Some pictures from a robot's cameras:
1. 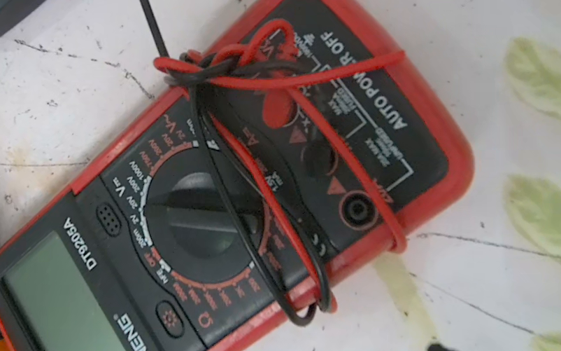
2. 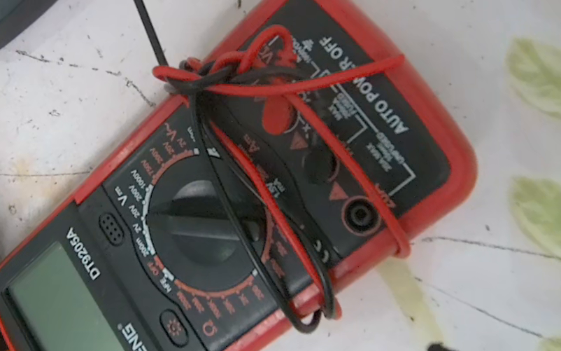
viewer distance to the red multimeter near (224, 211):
15.5 cm.
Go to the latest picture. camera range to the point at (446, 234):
18.7 cm.
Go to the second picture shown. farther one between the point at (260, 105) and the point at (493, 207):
The point at (493, 207).
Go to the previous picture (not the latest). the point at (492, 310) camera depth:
18.8 cm.
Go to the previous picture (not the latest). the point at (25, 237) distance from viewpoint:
18.2 cm.
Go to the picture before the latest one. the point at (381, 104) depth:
15.0 cm.
